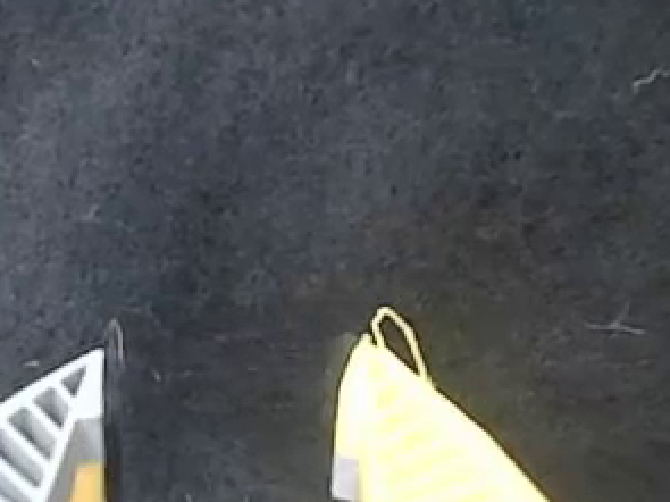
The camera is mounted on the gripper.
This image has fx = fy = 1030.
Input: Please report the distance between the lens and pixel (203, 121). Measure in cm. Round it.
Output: Approximately 13 cm.
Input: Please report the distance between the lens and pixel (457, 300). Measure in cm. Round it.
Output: Approximately 13 cm.
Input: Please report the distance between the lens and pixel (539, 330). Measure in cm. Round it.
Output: Approximately 14 cm.
